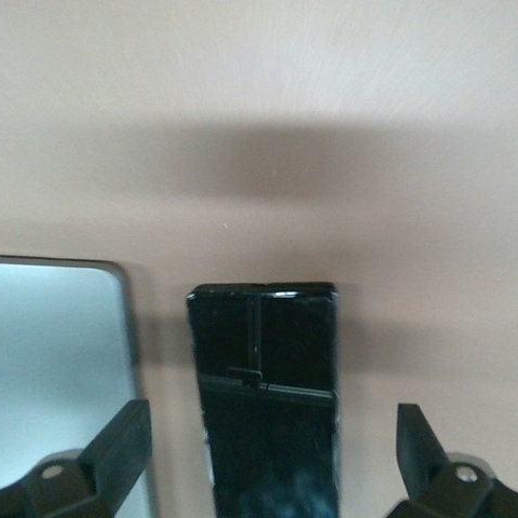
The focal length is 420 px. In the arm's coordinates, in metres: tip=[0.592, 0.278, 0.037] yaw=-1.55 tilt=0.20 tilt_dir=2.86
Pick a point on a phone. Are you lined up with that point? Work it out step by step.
Phone: pixel (263, 337)
Spot straight below the gripper: (285, 369)
Offset right in the image: about -0.010 m
Offset up in the image: about 0.017 m
Image right, in the arm's axes = (cos(yaw), sin(yaw)) = (cos(-1.55), sin(-1.55)) = (0.021, -1.000)
Image up, in the arm's axes = (-sin(yaw), cos(yaw)) = (1.000, 0.021)
Move = offset right * image right + offset up * image up = -0.010 * (0.021, -1.000) + 0.017 * (1.000, 0.021) = (0.017, 0.010) m
New position = tip + move = (0.592, 0.278) + (0.017, 0.010) = (0.609, 0.288) m
Length of the move = sqrt(0.017^2 + 0.010^2) = 0.01972 m
Lined up (within 0.02 m)? 0.01972 < 0.02, so yes
